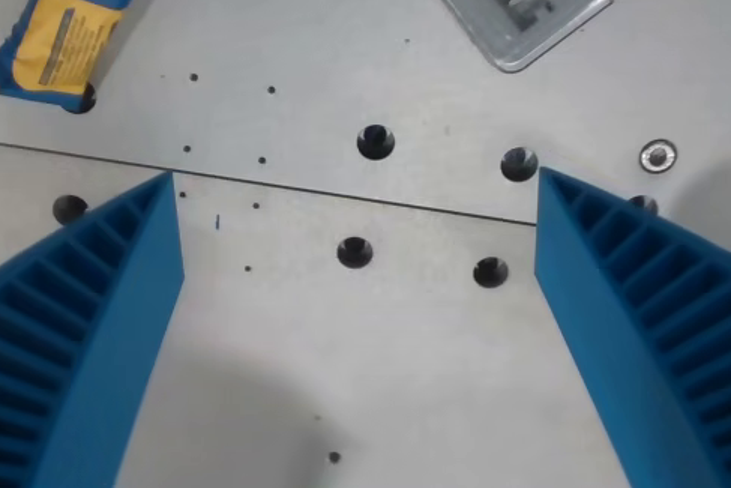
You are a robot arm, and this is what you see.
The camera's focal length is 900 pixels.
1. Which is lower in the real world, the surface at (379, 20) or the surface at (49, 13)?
the surface at (379, 20)
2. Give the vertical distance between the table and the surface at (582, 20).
1.6 cm
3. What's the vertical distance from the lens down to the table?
40.0 cm
